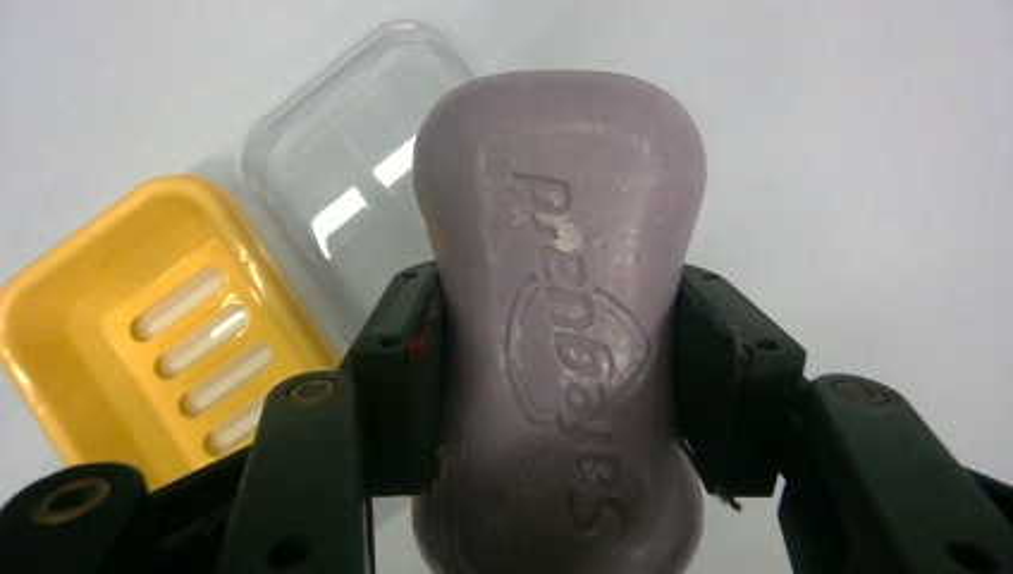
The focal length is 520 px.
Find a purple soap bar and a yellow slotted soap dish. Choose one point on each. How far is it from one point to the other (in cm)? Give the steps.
Purple soap bar: at (562, 312), depth ≈ 7.8 cm
Yellow slotted soap dish: at (154, 324), depth ≈ 19.6 cm
Difference across the image ≈ 14.3 cm
Depth difference = 19.6 − 7.8 = 11.8 cm
Total distance = √(difference across the image² + depth difference²) = √(14.3² + 11.8²) = 18.5 cm
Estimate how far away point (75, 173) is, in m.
0.207
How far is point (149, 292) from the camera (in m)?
0.194
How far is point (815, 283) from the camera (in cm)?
19.1
